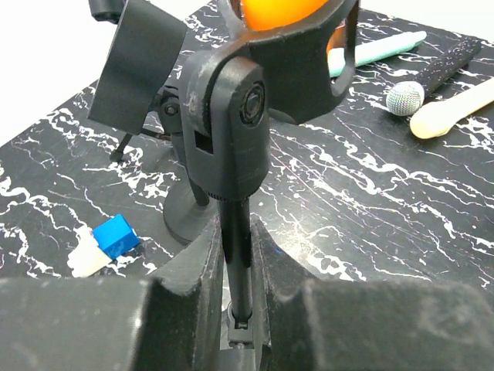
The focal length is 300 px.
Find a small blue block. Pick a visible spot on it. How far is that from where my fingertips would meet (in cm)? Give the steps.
Where the fingertips would meet: pixel (237, 225), depth: about 14.9 cm
Small blue block: pixel (116, 237), depth: about 35.2 cm
Ahead = object depth - fingertip depth = 35.2 - 14.9 = 20.3 cm
Right of the fingertips: about -14.4 cm
Down from the fingertips: about 4.0 cm
Total distance = sqrt(ahead^2 + right^2 + down^2) = sqrt(20.3^2 + (-14.4)^2 + 4.0^2) = 25.2 cm
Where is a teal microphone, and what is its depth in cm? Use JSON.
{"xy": [376, 50], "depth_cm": 52.8}
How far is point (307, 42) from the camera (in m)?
0.081
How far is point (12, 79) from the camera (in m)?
0.467
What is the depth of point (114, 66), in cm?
19.9
